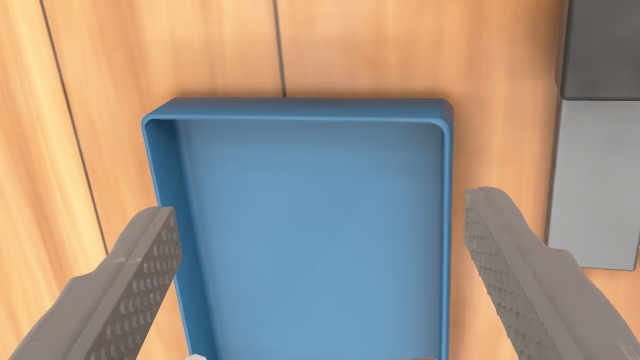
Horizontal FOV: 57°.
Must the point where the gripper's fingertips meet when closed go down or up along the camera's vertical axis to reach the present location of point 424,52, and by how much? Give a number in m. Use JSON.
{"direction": "up", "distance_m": 0.075}

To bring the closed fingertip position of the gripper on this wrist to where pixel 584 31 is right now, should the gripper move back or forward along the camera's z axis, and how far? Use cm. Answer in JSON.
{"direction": "forward", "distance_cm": 6.8}

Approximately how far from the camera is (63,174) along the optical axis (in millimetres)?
383

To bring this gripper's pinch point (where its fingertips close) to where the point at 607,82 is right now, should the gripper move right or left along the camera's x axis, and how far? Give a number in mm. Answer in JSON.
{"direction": "right", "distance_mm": 118}

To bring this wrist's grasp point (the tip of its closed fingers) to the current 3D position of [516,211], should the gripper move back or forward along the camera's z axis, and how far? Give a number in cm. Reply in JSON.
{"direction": "back", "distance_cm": 2.1}

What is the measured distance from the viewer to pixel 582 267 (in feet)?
1.00

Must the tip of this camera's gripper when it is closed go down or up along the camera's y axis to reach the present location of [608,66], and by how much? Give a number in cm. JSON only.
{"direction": "up", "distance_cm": 5.8}

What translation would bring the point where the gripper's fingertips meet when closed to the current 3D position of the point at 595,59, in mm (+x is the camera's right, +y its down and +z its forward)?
(111, -61, 71)

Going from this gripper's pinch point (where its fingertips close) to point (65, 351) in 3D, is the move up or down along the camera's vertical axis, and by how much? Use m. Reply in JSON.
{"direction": "down", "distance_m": 0.018}

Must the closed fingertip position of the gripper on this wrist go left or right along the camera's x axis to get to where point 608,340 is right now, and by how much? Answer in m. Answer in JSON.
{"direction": "right", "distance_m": 0.048}

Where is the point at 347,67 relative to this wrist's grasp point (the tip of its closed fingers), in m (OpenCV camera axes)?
(0.014, -0.070, 0.136)

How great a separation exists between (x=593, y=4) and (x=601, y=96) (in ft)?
0.12

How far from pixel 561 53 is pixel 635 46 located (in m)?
0.03

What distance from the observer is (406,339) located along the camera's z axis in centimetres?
36.4

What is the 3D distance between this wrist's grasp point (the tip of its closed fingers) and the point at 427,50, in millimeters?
153

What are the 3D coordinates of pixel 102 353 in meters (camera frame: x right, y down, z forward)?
(-0.041, 0.033, 0.112)

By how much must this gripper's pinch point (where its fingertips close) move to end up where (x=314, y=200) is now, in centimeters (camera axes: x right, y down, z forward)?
(-0.3, -0.1, 17.1)

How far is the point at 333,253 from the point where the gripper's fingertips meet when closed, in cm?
18.6

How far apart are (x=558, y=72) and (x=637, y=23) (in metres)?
0.04

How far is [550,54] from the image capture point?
276mm
